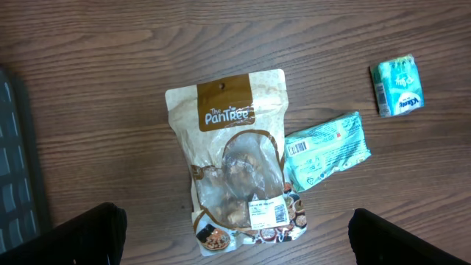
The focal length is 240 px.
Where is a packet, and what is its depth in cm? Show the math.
Pixel: (226, 111)
Edge pixels: (222, 78), (253, 243)
Span in pixels = sqrt((253 - 222)^2 + (243 - 78)^2) = 168 px
Real span ≈ 21.5 cm
Depth = focal length * real span / span in pixels = 240 * 21.5 / 168 = 30.7 cm
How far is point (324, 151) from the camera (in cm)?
32.0
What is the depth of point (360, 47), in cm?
33.9
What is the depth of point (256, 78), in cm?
30.0
